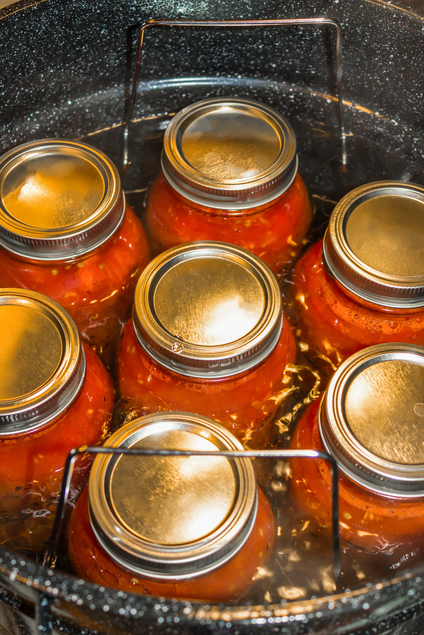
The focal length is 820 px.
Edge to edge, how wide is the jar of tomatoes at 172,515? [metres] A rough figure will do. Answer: 0.09m
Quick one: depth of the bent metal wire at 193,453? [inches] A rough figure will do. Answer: 14in
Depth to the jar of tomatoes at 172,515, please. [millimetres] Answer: 372mm
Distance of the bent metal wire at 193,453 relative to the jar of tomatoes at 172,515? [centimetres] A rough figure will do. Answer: 3cm
